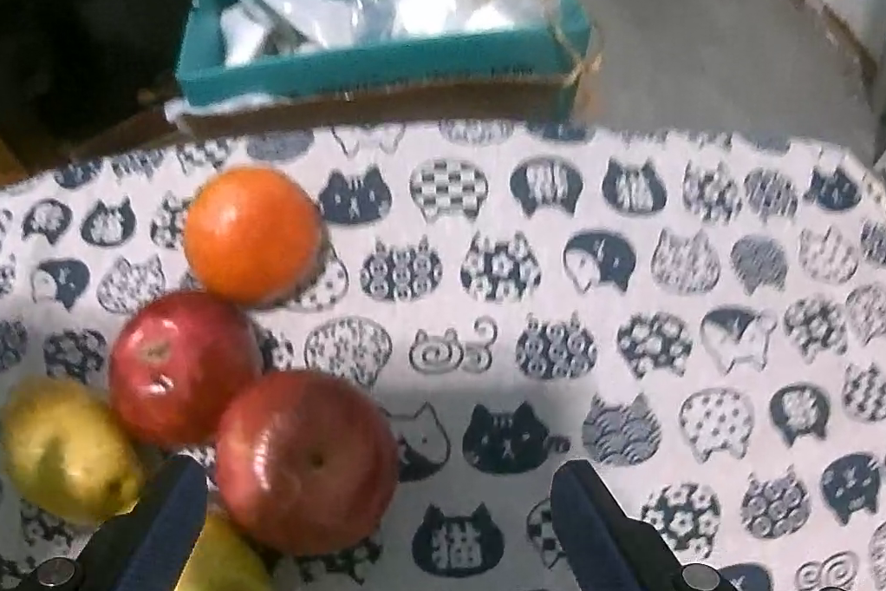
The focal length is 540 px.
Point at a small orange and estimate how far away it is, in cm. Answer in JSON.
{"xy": [252, 230], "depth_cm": 22.8}
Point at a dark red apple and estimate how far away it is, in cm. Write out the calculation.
Position in the image: (305, 449)
Edge pixels: (306, 371), (306, 554)
Span in pixels = 554 - 371 = 183 px
Real span ≈ 6.8 cm
Distance = focal length × real span / span in pixels = 540 × 6.8 / 183 = 20.1 cm
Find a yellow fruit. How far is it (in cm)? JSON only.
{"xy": [69, 457], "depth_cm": 18.6}
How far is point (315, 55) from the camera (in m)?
0.379
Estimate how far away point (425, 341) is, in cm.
25.9
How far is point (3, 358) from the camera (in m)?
0.251
